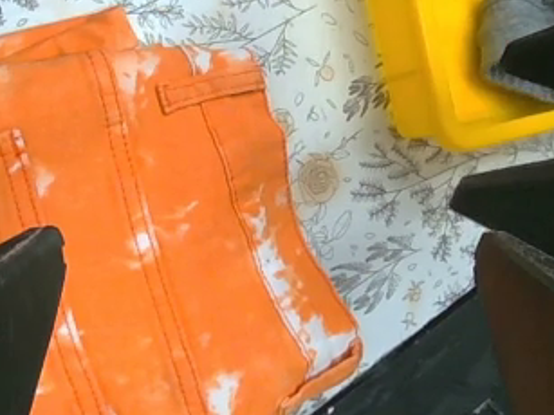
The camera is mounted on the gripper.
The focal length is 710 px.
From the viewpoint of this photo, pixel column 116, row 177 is 33 cm away.
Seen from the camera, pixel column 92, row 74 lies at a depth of 32 cm.
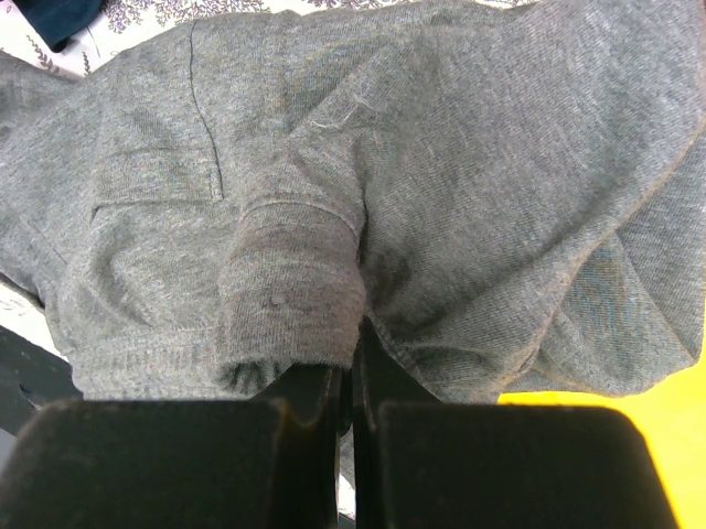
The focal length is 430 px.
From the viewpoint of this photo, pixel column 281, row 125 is 17 cm away.
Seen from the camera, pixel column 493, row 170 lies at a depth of 15 cm.
